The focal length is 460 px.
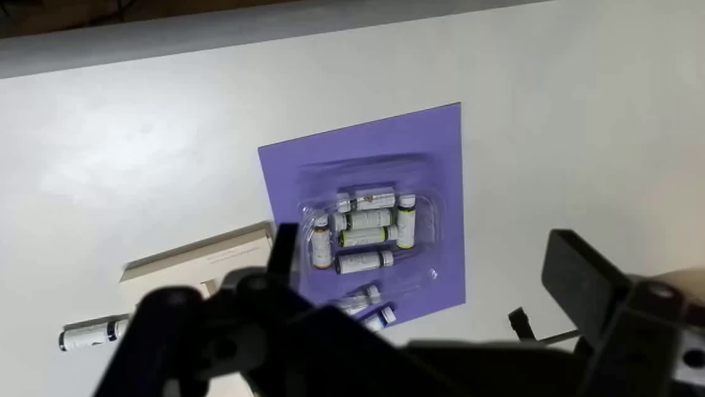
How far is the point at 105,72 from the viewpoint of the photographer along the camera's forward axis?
1.495 feet

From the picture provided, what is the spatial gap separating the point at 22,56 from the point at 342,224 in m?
0.383

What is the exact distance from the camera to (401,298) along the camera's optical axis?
680 millimetres

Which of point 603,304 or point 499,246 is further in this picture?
point 499,246

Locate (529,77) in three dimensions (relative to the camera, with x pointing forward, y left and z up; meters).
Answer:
(0.590, -0.226, 0.154)

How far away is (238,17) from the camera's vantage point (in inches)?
19.02

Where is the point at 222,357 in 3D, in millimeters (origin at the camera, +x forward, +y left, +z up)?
(114, 32, -40)

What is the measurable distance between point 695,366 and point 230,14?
48.9cm

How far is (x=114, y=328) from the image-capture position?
0.566 m

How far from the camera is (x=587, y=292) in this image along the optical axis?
13.6 centimetres

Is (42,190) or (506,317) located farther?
(506,317)

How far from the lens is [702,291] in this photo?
0.894 metres

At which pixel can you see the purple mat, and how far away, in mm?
[374,139], 564 mm

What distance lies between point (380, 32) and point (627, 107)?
0.385 meters

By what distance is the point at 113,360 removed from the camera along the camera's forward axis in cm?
8.8

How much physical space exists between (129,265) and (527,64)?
0.553m

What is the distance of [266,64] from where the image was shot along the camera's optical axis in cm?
49.6

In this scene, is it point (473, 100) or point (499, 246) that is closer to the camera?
point (473, 100)
